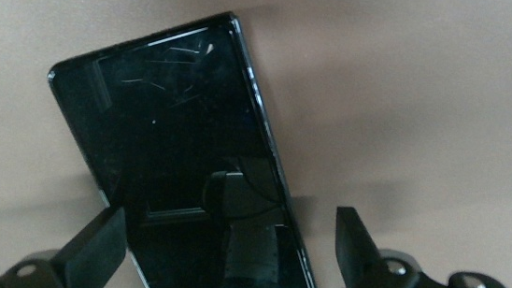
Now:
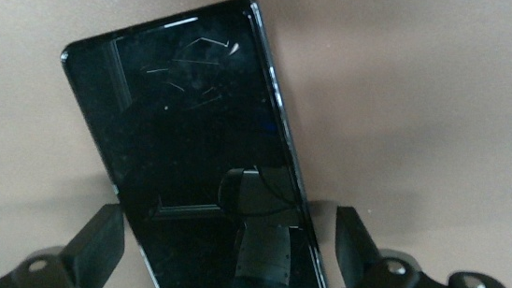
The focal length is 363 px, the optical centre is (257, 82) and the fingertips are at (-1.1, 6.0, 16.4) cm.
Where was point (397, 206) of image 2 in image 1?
[377, 194]
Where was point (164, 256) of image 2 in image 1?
[156, 262]
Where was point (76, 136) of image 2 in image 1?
[59, 141]
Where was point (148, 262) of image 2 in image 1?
[140, 269]
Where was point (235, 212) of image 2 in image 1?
[221, 215]
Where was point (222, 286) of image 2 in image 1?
out of view
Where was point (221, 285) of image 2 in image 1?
[212, 287]
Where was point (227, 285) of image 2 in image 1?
[217, 287]
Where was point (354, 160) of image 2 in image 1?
[333, 152]
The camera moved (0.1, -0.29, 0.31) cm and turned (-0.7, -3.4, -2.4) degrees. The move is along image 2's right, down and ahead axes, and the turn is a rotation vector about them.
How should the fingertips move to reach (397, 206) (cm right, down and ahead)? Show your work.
Same point in image 1: (377, 194)
Lens distortion: small
Corrected for the turn = (377, 194) rotated by (0.7, 3.4, 2.4) degrees = (396, 197)
Disparity in y = 197 - 206 = -9 px, too small to triangulate
Depth by eye ~ 15.0 cm
Right of the camera = (x - centre x) * depth / focal length = (397 - 257) * 15.0 / 363 = 5.8 cm
Down from the camera = (y - centre y) * depth / focal length = (206 - 82) * 15.0 / 363 = 5.1 cm
From the fingertips = (right, down, depth) - fingertips = (5.8, 5.1, 15.0) - (-1.1, 6.0, 16.4) = (6.9, -0.9, -1.4) cm
Is that point where the fingertips would close? no
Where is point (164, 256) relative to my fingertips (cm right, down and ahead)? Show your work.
Same point in image 1: (156, 262)
Lens distortion: small
Corrected for the turn = (156, 262) rotated by (0.7, 3.4, 2.4) degrees = (172, 250)
Disparity in x = 172 - 164 = 8 px, too small to triangulate
Depth by eye ~ 14.6 cm
Right of the camera = (x - centre x) * depth / focal length = (164 - 257) * 14.6 / 363 = -3.7 cm
Down from the camera = (y - centre y) * depth / focal length = (256 - 82) * 14.6 / 363 = 7.0 cm
From the fingertips = (right, down, depth) - fingertips = (-3.7, 7.0, 14.6) - (-1.1, 6.0, 16.4) = (-2.6, 1.0, -1.8) cm
Is that point where the fingertips would close? maybe
